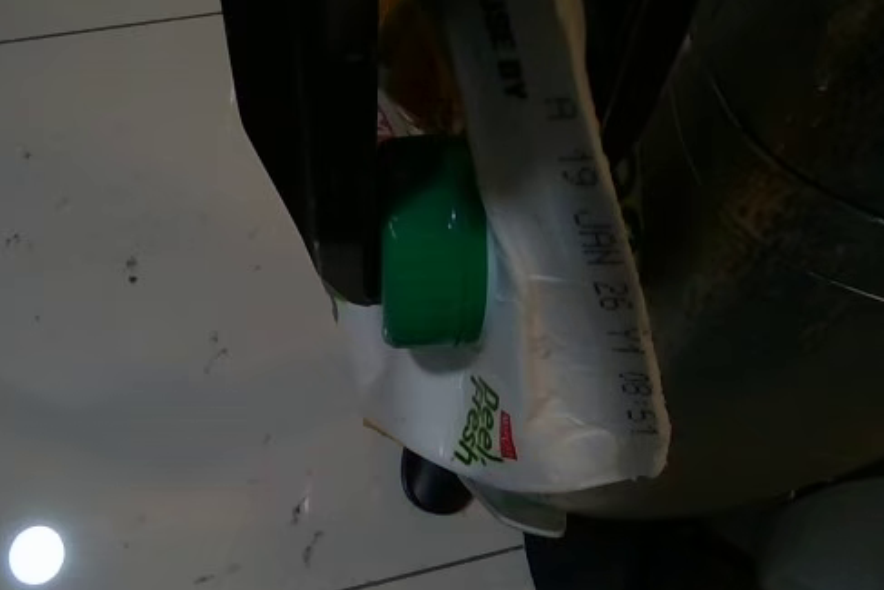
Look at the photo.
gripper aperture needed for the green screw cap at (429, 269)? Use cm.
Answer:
1.2 cm.
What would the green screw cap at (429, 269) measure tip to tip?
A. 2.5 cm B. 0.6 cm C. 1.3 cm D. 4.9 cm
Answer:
A
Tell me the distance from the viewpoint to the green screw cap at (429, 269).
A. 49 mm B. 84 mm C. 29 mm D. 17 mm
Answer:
B
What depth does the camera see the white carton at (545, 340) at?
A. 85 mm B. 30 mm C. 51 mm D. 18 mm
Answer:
A
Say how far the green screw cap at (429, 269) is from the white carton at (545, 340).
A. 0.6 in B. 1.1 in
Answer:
A
